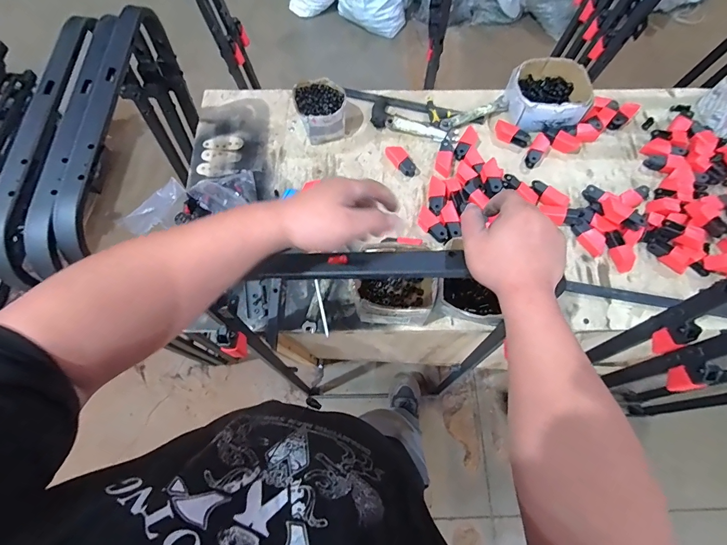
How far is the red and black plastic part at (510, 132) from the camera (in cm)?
86.1
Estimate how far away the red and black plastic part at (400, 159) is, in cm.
83.9
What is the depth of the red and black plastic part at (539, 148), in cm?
85.3
